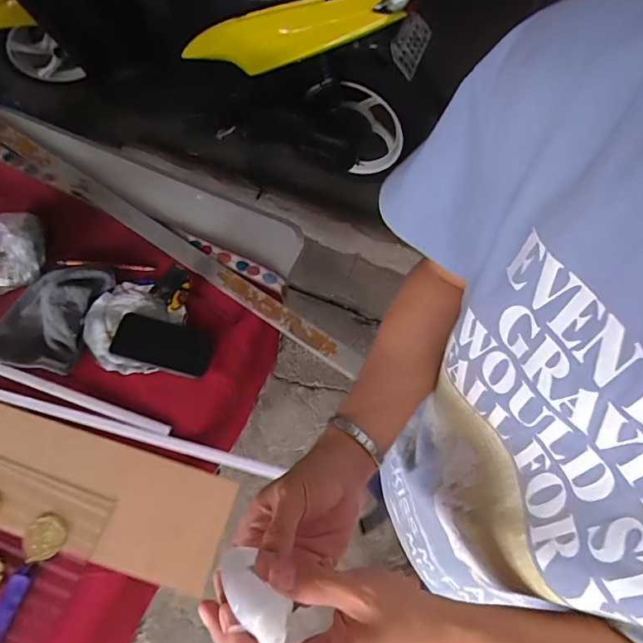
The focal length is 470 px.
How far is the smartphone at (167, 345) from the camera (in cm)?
74.2
